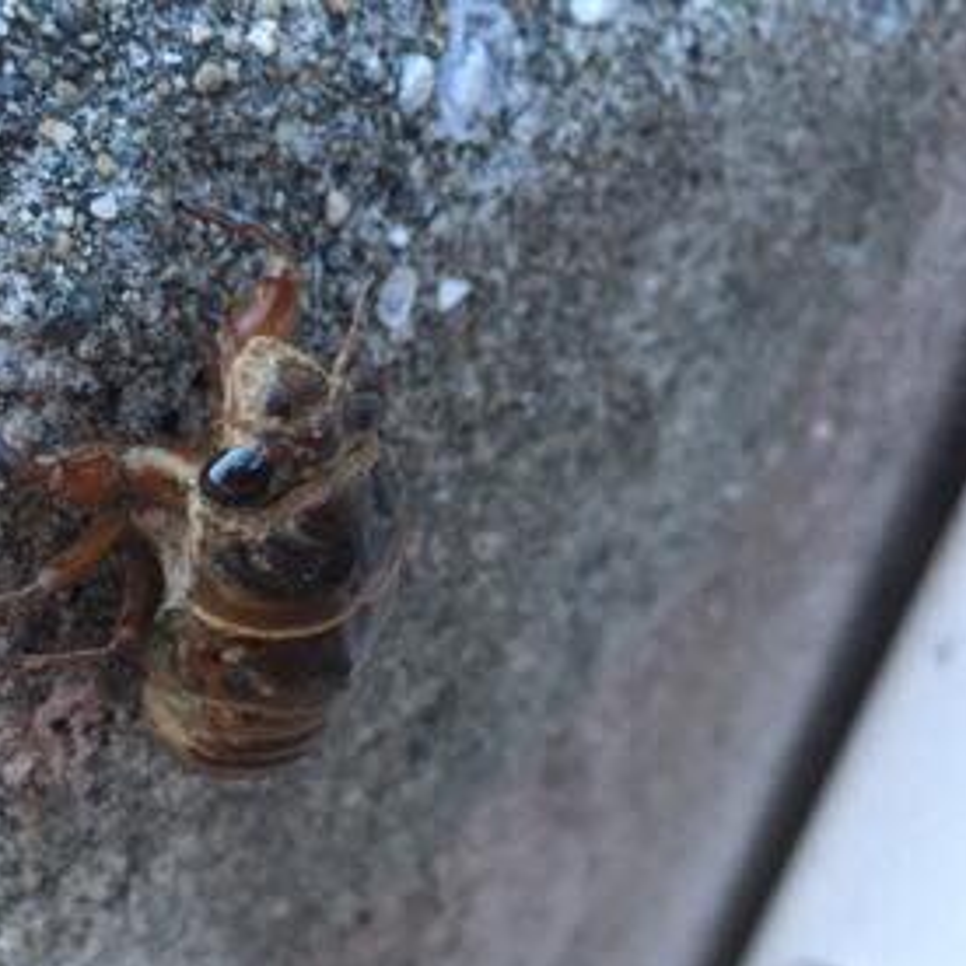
Estimate how far from the lens the brown insect is.
154 millimetres.

